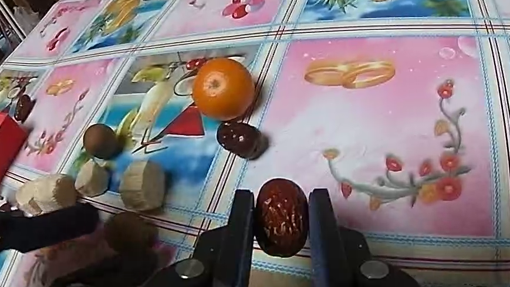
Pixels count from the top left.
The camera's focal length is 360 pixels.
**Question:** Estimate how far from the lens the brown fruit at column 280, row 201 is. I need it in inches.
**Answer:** 4.6 in

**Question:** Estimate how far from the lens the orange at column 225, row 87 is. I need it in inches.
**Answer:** 7.7 in

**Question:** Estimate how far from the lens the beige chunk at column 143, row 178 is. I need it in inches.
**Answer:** 6.9 in

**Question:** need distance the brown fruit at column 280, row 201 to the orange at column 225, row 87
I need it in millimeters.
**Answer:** 94 mm

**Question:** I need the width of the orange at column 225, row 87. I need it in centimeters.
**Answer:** 3.5 cm

